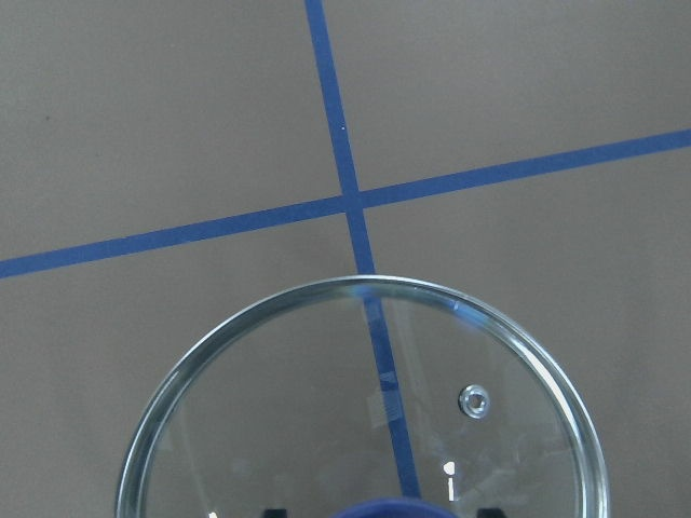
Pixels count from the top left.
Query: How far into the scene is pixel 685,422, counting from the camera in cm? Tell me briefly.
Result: Somewhere near 28.0 centimeters.
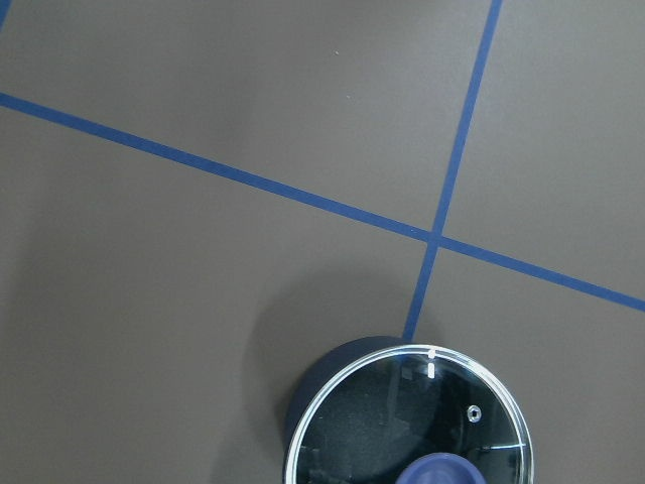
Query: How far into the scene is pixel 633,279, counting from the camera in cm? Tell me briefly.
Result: Somewhere near 44.7 centimeters.
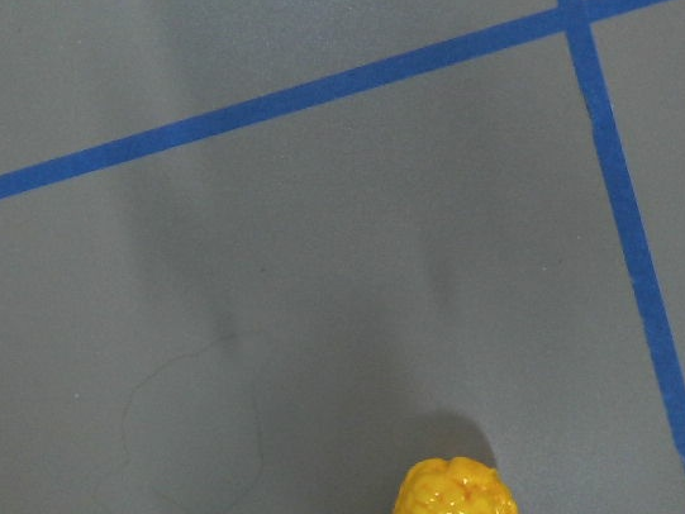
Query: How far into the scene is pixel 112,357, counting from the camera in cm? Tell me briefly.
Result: Somewhere near 25.6 centimeters.
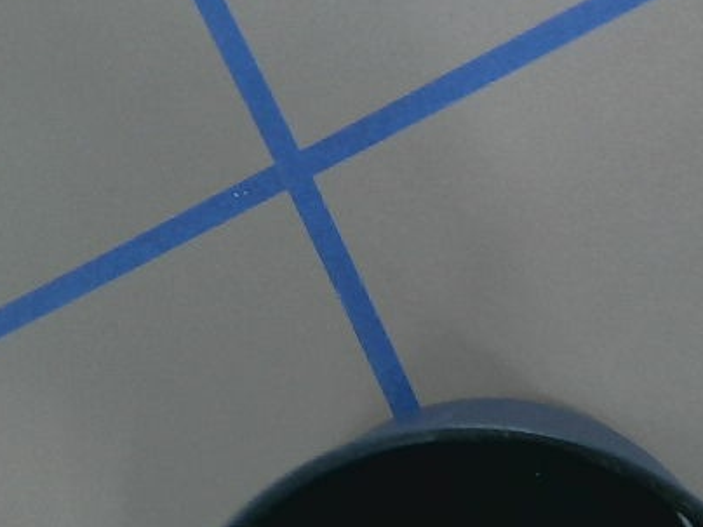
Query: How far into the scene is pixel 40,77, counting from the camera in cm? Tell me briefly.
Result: Somewhere near 30.8 centimeters.
